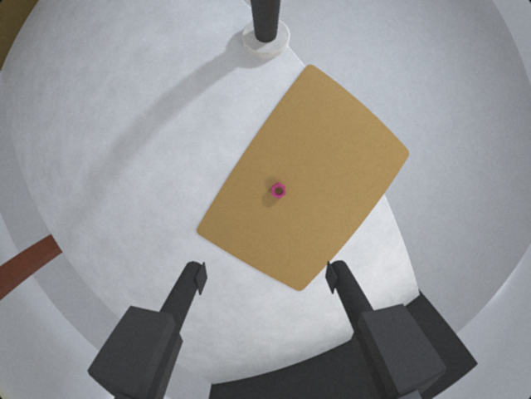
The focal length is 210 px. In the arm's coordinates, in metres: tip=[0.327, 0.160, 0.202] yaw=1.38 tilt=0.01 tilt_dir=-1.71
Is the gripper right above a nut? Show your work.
Nut: pixel (278, 194)
Where the gripper would land: (266, 184)
Gap right in the picture: about 0.022 m
Gap up in the picture: about -0.018 m
Picture right, in the arm's axes = (cos(yaw), sin(yaw)) = (cos(1.38), sin(1.38)) = (0.190, 0.982)
Picture up, in the arm's axes = (-sin(yaw), cos(yaw)) = (-0.982, 0.190)
Move = gap right * picture right + gap up * picture up = 0.022 * (0.190, 0.982) + (-0.018) * (-0.982, 0.190) = (0.022, 0.018) m
Target = tip + move = (0.327, 0.160) + (0.022, 0.018) = (0.349, 0.178) m
Distance to move = sqrt(0.022^2 + 0.018^2) = 0.028 m
Lined up (within 0.02 m)? 0.028 >= 0.02, so no
